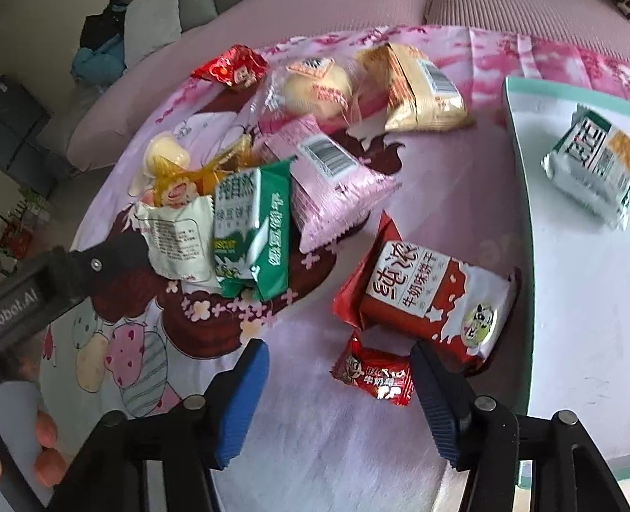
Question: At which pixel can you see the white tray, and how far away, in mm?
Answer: <574, 312>, 102 mm

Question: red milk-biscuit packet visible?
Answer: Yes.

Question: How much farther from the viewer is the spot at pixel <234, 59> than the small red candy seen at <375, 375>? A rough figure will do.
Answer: 141 mm.

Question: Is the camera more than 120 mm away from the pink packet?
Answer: Yes.

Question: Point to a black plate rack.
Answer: I can't find the black plate rack in this picture.

